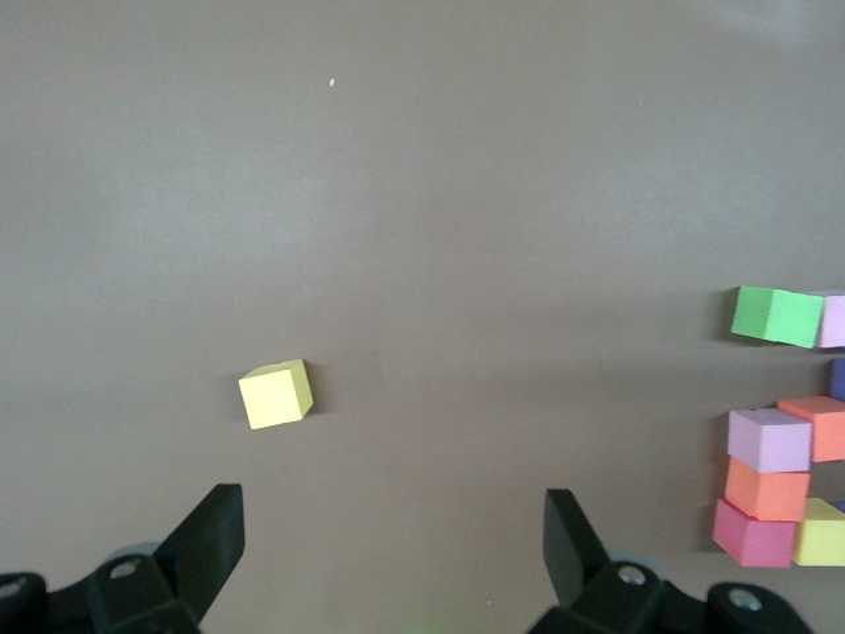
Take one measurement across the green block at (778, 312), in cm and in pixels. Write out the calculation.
Real span ≈ 5.8 cm
Opposite edges: (773, 341), (782, 291)
Span in the image = √((782 − 773)² + (341 − 291)²) = 51 px
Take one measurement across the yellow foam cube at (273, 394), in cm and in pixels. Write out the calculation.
Real span ≈ 7.5 cm
Opposite edges: (244, 402), (308, 386)
Span in the image = √((308 − 244)² + (402 − 386)²) = 66 px
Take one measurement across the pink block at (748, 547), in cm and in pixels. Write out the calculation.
Real span ≈ 6.0 cm
Opposite edges: (743, 565), (758, 520)
Span in the image = √((758 − 743)² + (565 − 520)²) = 47 px
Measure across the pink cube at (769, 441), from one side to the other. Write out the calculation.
Real span ≈ 8.1 cm
Opposite edges: (769, 408), (769, 472)
Span in the image = 472 − 408 = 64 px
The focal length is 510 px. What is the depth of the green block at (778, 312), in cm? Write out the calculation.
Depth = focal length × real span / span in the image = 510 × 5.8 / 51 = 58.0 cm
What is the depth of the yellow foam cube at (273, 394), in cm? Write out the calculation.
Depth = focal length × real span / span in the image = 510 × 7.5 / 66 = 58.0 cm
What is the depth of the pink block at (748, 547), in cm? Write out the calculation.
Depth = focal length × real span / span in the image = 510 × 6.0 / 47 = 65.1 cm
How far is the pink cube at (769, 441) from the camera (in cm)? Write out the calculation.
Depth = focal length × real span / span in the image = 510 × 8.1 / 64 = 64.5 cm
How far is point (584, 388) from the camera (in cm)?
64.7
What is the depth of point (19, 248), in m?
0.61
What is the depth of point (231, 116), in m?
0.59
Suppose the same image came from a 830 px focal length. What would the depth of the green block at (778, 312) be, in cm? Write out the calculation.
Depth = focal length × real span / span in the image = 830 × 5.8 / 51 = 94.4 cm
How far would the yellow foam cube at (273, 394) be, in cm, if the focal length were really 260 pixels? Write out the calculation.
Depth = focal length × real span / span in the image = 260 × 7.5 / 66 = 29.5 cm
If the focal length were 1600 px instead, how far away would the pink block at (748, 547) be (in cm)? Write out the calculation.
Depth = focal length × real span / span in the image = 1600 × 6.0 / 47 = 204.3 cm
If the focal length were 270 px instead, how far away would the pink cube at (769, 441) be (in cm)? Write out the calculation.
Depth = focal length × real span / span in the image = 270 × 8.1 / 64 = 34.2 cm
